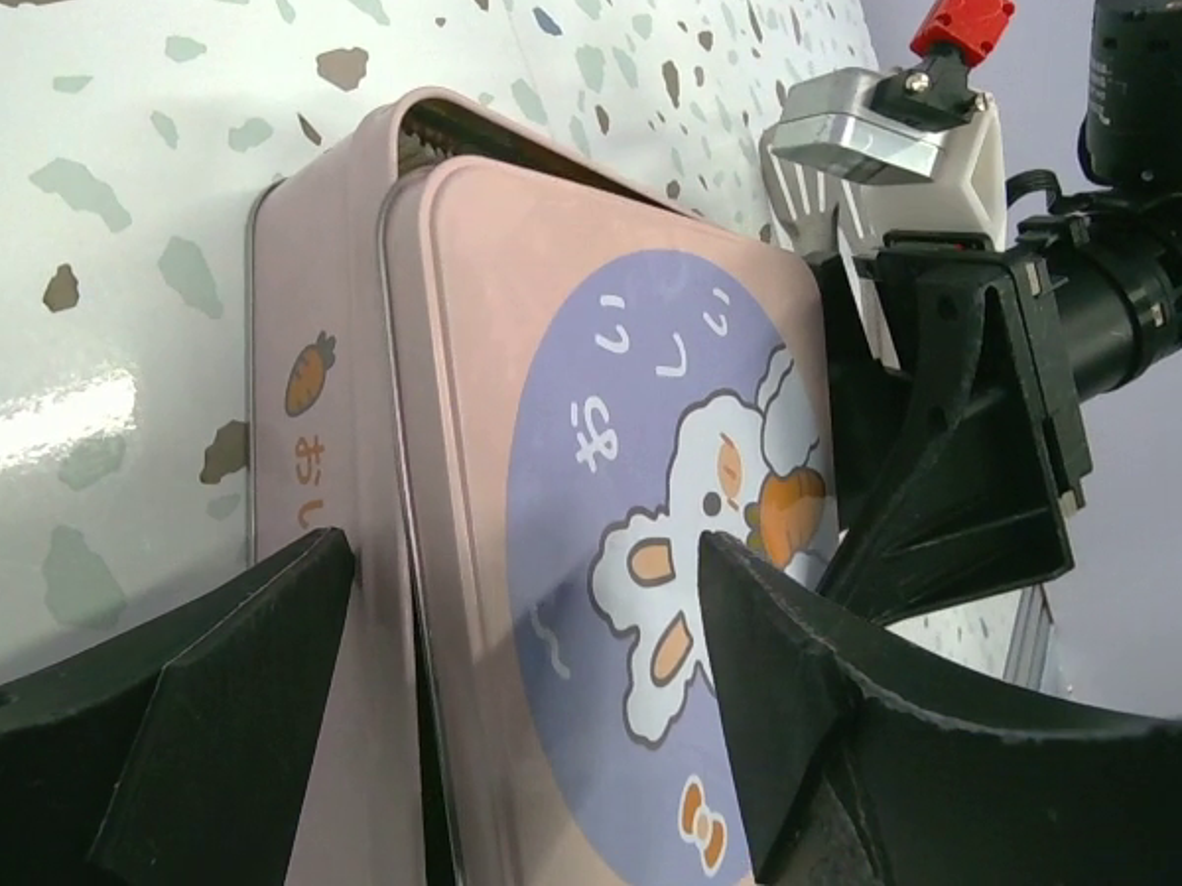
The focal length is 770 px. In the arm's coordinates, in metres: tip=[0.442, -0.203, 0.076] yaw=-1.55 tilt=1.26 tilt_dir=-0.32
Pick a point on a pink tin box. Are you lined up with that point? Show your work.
Pink tin box: at (532, 375)
Going straight down, the gripper lands at: (521, 546)
Offset right in the picture ~ -0.002 m
Offset up in the picture ~ 0.033 m
Picture right, in the arm's axes = (cos(yaw), sin(yaw)) = (cos(-1.55), sin(-1.55)) = (0.021, -1.000)
Picture up, in the arm's axes = (-sin(yaw), cos(yaw)) = (1.000, 0.021)
Move = offset right * picture right + offset up * picture up = -0.002 * (0.021, -1.000) + 0.033 * (1.000, 0.021) = (0.033, 0.003) m
New position = tip + move = (0.442, -0.203) + (0.033, 0.003) = (0.475, -0.200) m
Distance to move = sqrt(0.033**2 + 0.003**2) = 0.033 m
Lined up (within 0.02 m)? 0.033 >= 0.02, so no
